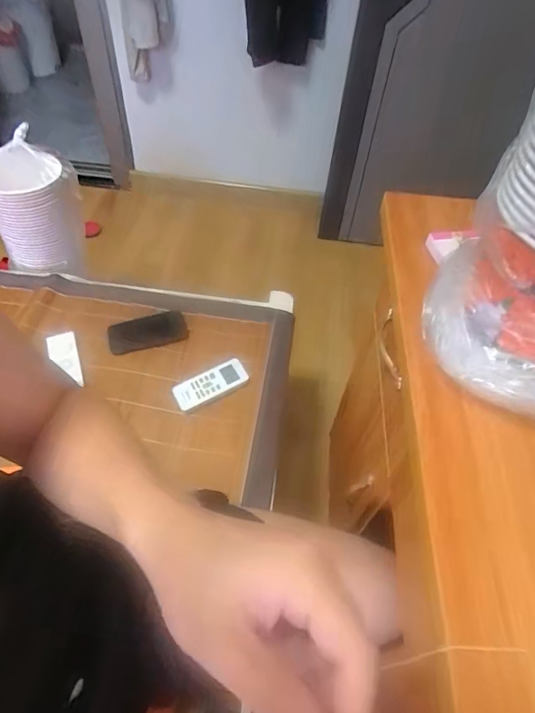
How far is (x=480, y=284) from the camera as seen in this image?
379 mm

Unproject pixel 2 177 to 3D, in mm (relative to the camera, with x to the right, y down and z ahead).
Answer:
(-530, -359, 860)

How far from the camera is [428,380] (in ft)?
1.28

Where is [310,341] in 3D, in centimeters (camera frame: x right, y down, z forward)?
(19.3, -6.7, 198.0)

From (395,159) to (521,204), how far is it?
38.27 inches

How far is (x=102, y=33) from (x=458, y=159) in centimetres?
138.8

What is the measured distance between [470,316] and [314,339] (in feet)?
5.16

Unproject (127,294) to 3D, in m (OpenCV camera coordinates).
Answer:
(-0.304, -0.136, 0.943)

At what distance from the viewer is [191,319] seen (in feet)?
2.92

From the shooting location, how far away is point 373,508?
580 mm

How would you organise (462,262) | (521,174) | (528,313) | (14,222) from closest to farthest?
(521,174), (528,313), (462,262), (14,222)

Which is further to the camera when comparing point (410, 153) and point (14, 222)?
point (410, 153)

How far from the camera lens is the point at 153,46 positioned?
57.10 inches

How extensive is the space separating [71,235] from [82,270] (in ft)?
0.25

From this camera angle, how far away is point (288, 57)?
4.584 ft

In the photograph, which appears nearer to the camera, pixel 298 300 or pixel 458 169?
pixel 458 169

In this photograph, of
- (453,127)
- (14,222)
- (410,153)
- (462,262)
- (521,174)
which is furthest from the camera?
(410,153)

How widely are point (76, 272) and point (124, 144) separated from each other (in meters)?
1.16

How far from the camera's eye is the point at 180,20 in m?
1.63

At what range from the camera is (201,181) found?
1768 mm

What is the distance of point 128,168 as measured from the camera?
187.7cm

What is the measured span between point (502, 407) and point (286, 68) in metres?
1.38

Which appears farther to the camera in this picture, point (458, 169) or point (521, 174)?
point (458, 169)
